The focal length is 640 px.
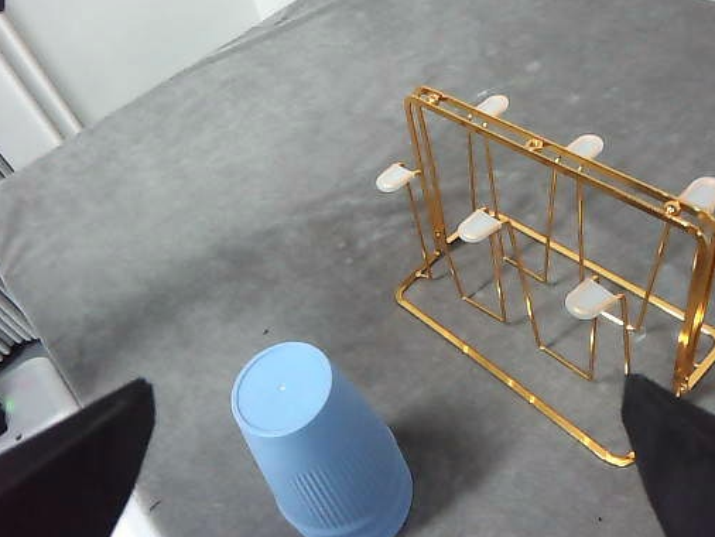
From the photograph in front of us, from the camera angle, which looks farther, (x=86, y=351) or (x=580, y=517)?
(x=86, y=351)

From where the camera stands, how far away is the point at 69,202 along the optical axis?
794 mm

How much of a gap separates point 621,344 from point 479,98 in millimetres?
343

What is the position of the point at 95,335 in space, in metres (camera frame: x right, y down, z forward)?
(-0.251, 0.064, 0.631)

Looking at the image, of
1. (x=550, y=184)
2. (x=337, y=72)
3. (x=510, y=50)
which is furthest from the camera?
(x=337, y=72)

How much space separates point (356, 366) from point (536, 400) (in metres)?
0.144

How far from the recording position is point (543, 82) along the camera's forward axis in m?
0.678

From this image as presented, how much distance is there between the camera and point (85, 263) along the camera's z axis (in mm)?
709

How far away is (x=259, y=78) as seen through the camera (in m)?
0.863

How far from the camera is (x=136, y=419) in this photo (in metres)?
0.119

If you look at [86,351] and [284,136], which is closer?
[86,351]

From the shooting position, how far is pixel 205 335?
23.15 inches

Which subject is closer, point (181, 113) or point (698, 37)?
point (698, 37)

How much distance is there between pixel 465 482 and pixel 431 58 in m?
0.529

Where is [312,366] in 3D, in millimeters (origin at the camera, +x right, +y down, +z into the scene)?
(-23, 52, 339)

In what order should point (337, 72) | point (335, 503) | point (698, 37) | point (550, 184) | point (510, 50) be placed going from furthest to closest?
point (337, 72), point (510, 50), point (698, 37), point (550, 184), point (335, 503)

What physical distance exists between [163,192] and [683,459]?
2.357 ft

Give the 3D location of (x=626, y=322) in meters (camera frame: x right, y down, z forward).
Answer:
(0.195, 0.039, 0.456)

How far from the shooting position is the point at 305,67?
0.848 metres

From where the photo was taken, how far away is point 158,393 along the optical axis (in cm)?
56.0

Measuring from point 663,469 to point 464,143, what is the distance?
1.905 ft

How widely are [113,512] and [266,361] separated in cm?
23.8

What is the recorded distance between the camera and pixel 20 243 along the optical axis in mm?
770
